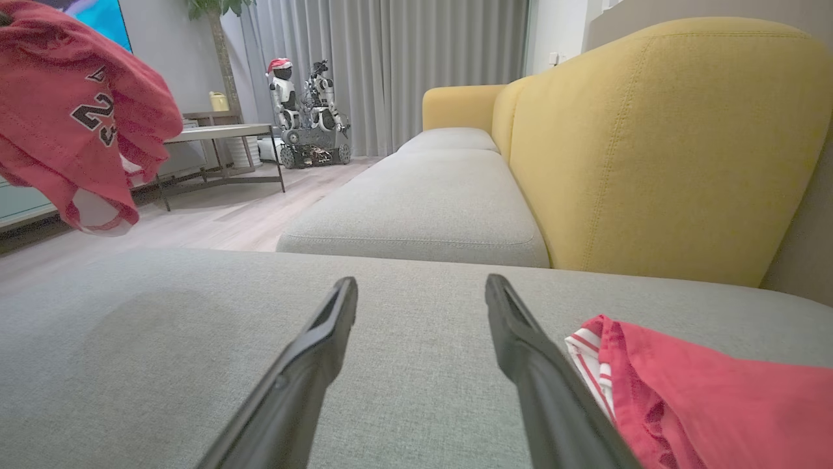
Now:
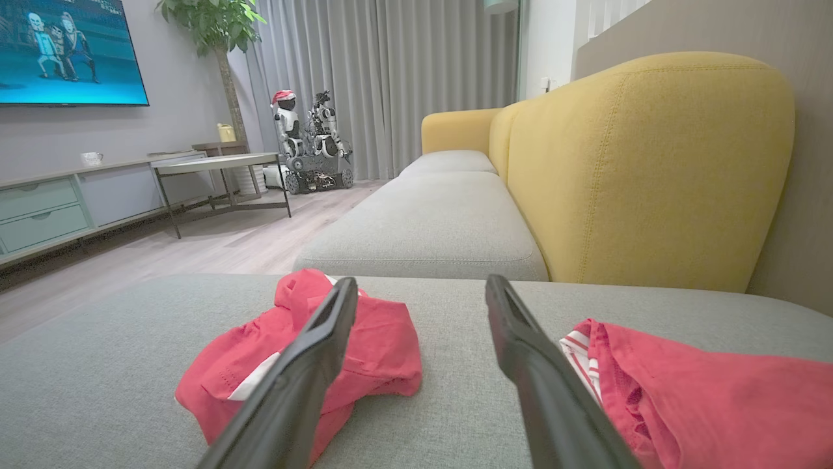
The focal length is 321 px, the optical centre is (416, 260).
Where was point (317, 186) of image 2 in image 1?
[313, 161]
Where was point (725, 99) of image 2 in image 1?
[759, 71]
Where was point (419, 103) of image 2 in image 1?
[421, 78]
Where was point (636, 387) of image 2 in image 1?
[657, 401]
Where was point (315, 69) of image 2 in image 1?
[313, 37]
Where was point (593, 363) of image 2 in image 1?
[605, 369]
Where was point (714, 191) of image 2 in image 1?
[739, 175]
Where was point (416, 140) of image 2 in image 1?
[417, 116]
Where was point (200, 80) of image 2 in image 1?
[192, 44]
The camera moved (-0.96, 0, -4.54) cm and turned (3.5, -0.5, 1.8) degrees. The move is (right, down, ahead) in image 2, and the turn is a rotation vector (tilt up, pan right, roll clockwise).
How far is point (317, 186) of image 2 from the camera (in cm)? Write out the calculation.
Match in image 1: (313, 161)
Lens distortion: small
Corrected for the turn = (313, 161) rotated by (-3.5, 0.5, -1.8) degrees = (315, 185)
Disparity in x = 315 - 317 = -2 px, too small to triangulate
Estimated depth ~ 336.3 cm
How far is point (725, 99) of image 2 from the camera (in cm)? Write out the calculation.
Match in image 1: (759, 71)
Lens distortion: too large to triangulate
Estimated depth ~ 42.8 cm
